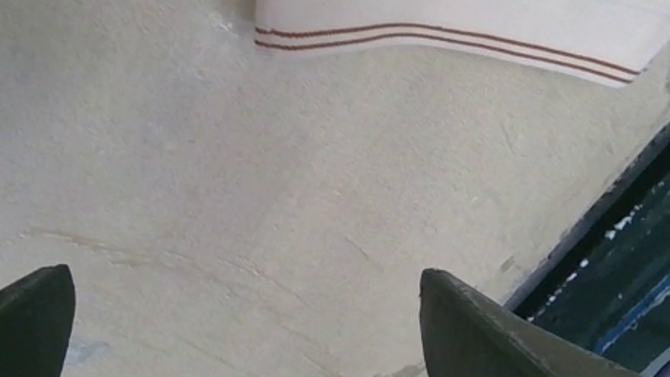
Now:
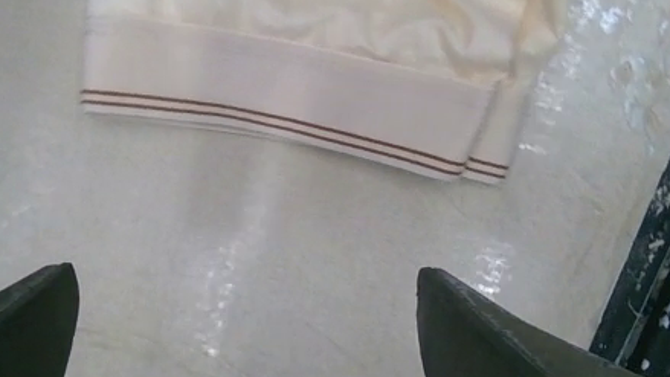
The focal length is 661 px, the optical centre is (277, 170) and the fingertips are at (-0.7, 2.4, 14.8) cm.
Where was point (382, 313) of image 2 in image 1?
[415, 229]
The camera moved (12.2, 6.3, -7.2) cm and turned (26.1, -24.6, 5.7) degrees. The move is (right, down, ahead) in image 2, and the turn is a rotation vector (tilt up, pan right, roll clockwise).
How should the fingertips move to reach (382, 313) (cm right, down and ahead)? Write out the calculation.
Match in image 1: (415, 229)
Lens distortion: small
With the camera's turn undone = (415, 229) rotated by (-26.1, 24.6, -5.7) degrees = (862, 596)
Shift in x = 862 − 382 = 480 px
Pixels from centre = 862 − 277 = 585 px
Depth = (focal length × move right − pixels from centre × move ahead) / shift = (661 × 12.2 − 585 × (-7.2)) / 480 = (8064.2 − (-4212)) / 480 = 12276.2 / 480 = 25.6 cm
Right of the camera = (x − centre x) × depth / focal length = (382 − 277) × 25.6 / 661 = 4.1 cm
Down from the camera = (y − centre y) × depth / focal length = (313 − 170) × 25.6 / 661 = 5.5 cm
From the fingertips = (right, down, depth) − fingertips = (4.1, 5.5, 25.6) − (-0.7, 2.4, 14.8) = (4.8, 3.1, 10.8) cm
Would closing now pinch that exact spot? no
